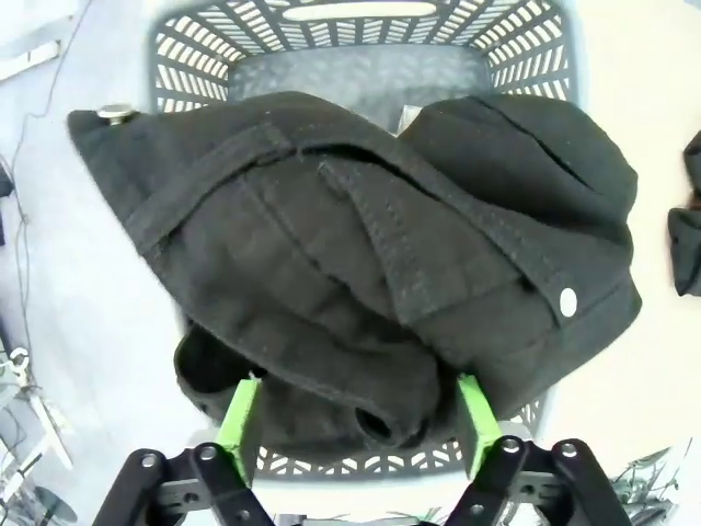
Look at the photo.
Which is closer: the spot at pixel (532, 181), the spot at pixel (424, 79)? Return JSON.
Answer: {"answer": "spot at pixel (532, 181)"}
Point to a grey basket. Return JSON.
Answer: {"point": [329, 33]}
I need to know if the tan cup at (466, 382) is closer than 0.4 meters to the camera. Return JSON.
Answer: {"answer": null}
